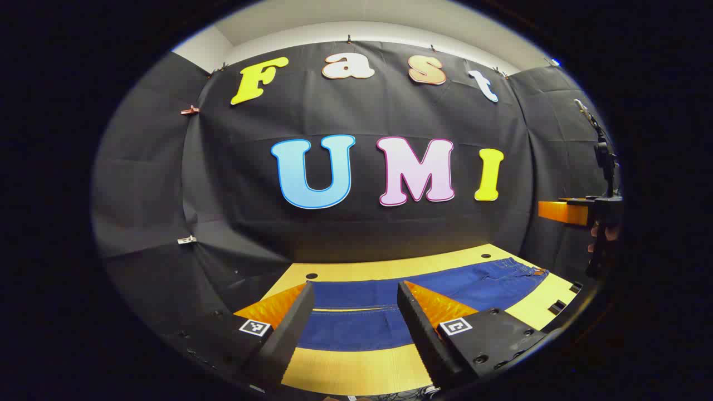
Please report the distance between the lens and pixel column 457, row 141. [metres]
0.676
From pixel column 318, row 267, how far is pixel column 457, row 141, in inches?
35.7
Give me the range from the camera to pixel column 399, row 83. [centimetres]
59.9
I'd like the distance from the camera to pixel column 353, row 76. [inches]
22.8
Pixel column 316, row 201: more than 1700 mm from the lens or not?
no
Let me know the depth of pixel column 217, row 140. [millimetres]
590
